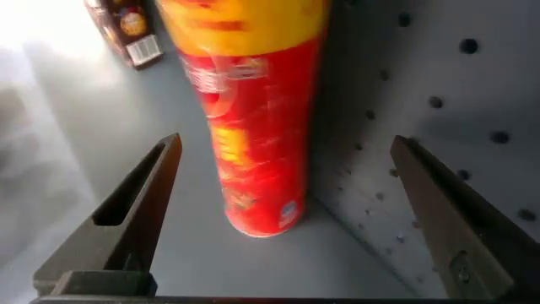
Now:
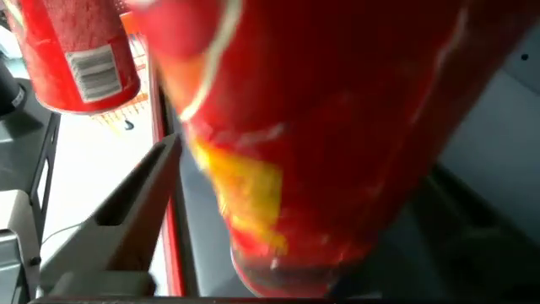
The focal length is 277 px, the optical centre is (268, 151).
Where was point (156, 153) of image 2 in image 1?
on the gripper
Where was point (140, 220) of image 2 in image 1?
on the gripper
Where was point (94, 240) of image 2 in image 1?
on the gripper
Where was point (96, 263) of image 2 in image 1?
on the gripper
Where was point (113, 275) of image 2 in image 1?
on the gripper
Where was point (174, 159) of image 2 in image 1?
on the gripper
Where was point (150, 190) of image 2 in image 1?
on the gripper
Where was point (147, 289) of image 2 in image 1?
on the gripper
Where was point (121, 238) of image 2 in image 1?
on the gripper
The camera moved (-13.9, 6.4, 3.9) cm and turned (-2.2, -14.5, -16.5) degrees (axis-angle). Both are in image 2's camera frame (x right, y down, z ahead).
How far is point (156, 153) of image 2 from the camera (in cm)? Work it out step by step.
Same point in image 1: it moves with the camera, so can't triangulate
Depth ≈ 10.5 cm
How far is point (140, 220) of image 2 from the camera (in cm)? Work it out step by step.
Same point in image 1: it moves with the camera, so can't triangulate
Depth ≈ 8.2 cm
